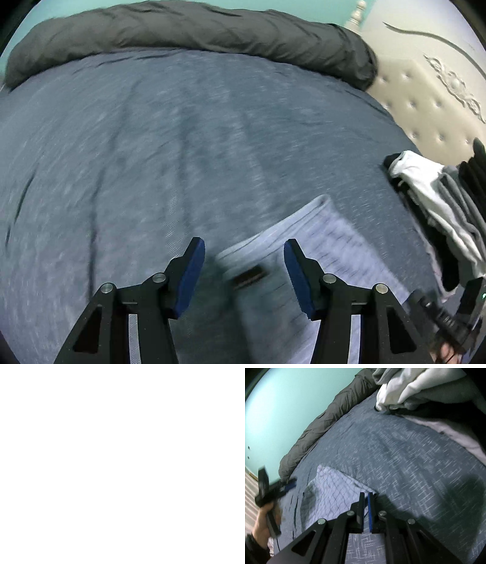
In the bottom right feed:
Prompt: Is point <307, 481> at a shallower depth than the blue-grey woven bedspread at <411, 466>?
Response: No.

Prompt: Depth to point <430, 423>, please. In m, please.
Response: 0.131 m or so.

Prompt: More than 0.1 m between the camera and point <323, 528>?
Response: No.

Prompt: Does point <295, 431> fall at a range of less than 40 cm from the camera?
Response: No.

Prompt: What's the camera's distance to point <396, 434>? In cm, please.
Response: 20.0 cm from the camera.

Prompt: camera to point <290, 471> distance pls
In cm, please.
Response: The depth is 93.1 cm.

